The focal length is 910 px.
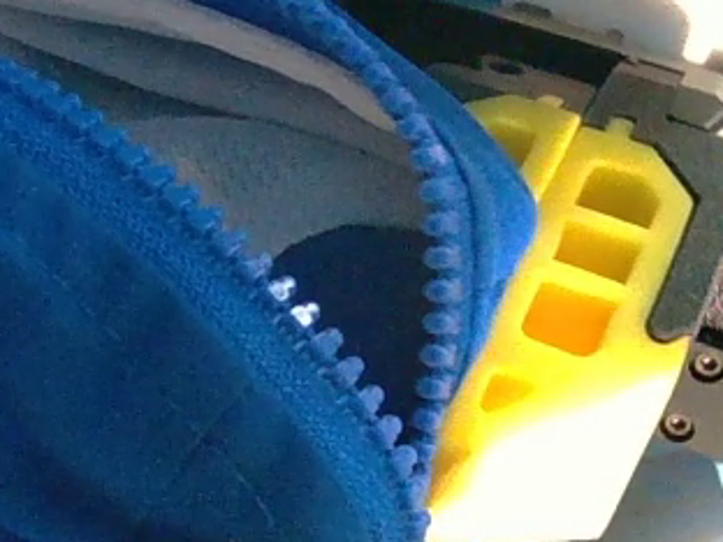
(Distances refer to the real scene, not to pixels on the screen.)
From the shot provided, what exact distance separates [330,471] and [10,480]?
62mm

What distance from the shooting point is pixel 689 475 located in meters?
0.734

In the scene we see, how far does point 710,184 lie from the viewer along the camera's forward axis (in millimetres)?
128

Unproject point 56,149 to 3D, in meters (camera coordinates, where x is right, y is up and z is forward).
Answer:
(-0.031, 0.012, 0.092)

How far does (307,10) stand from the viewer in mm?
105

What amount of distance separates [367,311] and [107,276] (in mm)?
32

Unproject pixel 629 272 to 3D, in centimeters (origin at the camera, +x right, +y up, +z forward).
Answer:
(3.6, 0.0, 12.2)

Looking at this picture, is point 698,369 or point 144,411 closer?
point 144,411

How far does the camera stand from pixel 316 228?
0.118 m

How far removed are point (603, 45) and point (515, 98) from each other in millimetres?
24

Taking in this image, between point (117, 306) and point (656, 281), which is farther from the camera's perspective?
point (656, 281)

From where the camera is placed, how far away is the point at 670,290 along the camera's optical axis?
116 mm

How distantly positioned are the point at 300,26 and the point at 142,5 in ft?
0.069

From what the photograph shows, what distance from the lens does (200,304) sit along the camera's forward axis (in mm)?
87

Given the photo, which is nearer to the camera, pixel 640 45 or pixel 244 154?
pixel 244 154

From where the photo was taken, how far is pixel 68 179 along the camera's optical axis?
0.302ft

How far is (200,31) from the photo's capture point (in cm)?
11.1

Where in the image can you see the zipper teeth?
(360, 397)
